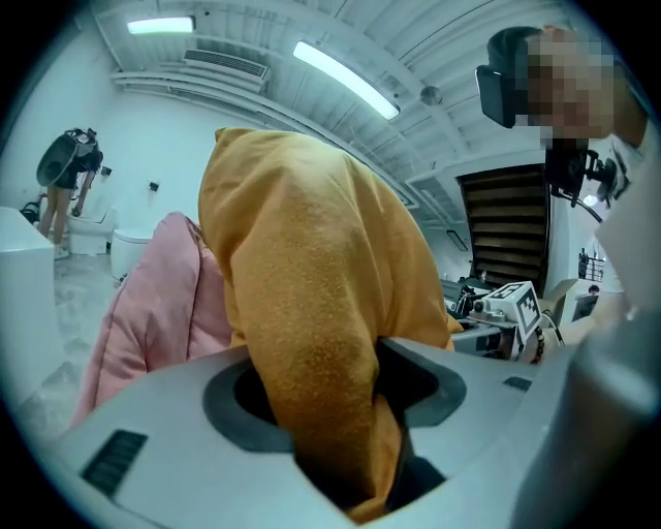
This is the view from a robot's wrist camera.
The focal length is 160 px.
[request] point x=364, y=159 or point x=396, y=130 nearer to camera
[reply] point x=396, y=130
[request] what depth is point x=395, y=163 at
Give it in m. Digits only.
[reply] 2.25
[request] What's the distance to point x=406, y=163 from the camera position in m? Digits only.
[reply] 2.15
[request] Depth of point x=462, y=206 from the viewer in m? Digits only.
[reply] 2.18
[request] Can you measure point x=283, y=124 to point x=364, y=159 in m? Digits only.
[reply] 1.28
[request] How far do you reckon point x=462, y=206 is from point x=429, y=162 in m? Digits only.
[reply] 0.99
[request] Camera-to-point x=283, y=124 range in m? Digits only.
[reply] 1.73
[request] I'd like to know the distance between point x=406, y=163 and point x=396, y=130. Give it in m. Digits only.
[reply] 0.64
